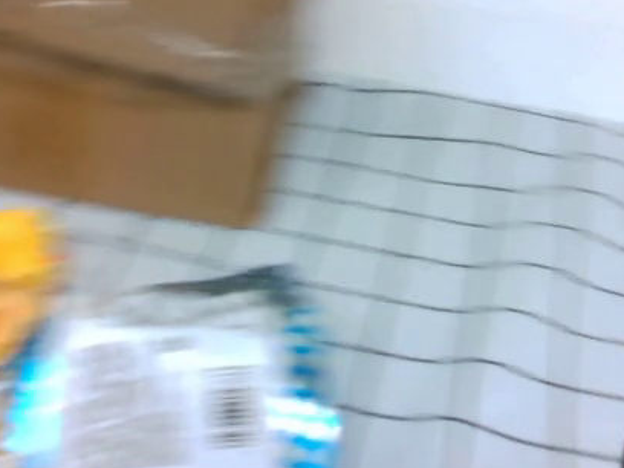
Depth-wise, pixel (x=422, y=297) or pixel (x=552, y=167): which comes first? pixel (x=422, y=297)
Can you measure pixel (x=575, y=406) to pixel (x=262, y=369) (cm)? 16.8 cm
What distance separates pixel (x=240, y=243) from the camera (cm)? 51.7 cm
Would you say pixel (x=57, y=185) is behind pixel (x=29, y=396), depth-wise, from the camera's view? yes
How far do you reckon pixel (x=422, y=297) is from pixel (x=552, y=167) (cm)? 16.7 cm
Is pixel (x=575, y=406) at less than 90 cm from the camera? yes
